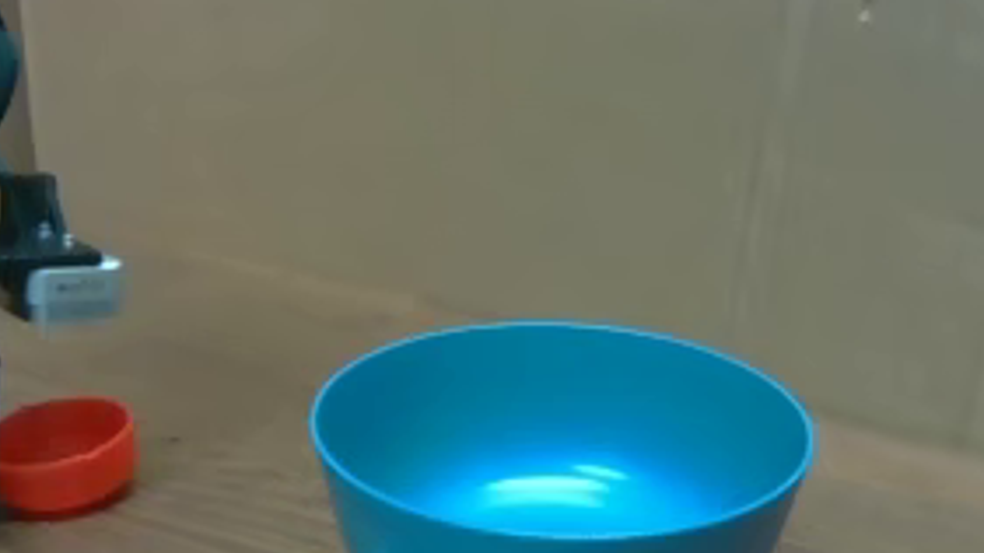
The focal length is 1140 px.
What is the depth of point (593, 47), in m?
0.67
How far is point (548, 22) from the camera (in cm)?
67.9
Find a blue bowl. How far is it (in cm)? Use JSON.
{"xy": [565, 460], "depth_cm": 46.1}
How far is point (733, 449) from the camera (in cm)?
42.7
